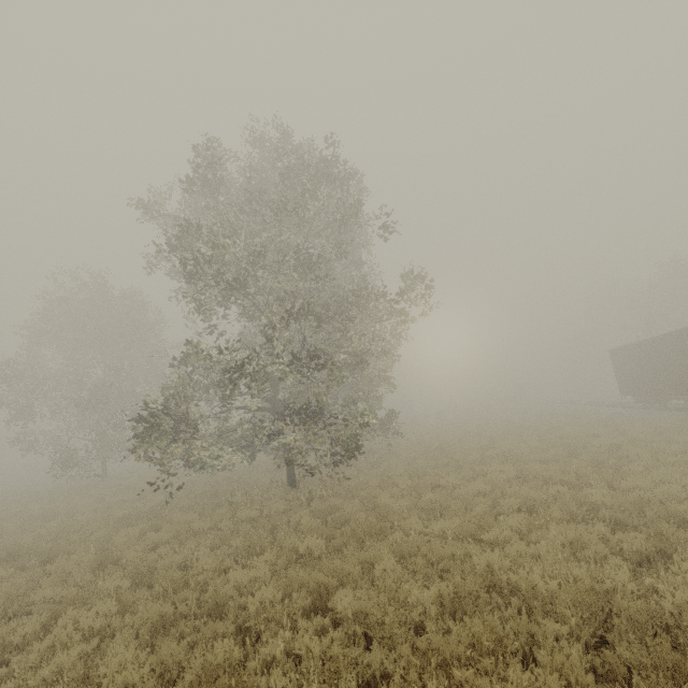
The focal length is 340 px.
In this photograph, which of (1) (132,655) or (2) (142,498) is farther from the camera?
(2) (142,498)

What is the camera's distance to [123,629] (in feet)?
18.9

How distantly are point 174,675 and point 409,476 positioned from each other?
1130 cm

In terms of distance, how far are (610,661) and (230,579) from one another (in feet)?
20.7

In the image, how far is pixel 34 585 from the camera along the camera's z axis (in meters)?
7.93

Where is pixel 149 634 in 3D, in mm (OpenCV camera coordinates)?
(-3049, 4570, 5406)

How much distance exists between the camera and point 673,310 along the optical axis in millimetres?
34281

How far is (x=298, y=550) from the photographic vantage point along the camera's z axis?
27.0 feet

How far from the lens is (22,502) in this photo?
21312 mm

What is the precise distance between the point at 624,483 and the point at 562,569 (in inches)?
207

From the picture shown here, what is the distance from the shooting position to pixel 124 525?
11.9 meters

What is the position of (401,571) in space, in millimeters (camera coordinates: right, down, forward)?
(1070, 4232, 6402)

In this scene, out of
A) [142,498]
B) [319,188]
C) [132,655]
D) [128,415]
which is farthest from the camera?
[128,415]

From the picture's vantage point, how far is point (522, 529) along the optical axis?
303 inches

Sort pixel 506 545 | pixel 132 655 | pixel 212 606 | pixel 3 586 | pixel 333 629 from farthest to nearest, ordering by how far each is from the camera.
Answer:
pixel 3 586, pixel 506 545, pixel 212 606, pixel 333 629, pixel 132 655

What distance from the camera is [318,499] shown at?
515 inches

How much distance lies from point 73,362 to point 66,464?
9.62 metres

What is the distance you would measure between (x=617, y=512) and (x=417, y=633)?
5.37 m

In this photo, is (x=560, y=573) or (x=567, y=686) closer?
(x=567, y=686)

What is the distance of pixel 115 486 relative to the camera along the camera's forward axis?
22.8 metres

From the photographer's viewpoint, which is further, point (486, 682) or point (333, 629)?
point (333, 629)
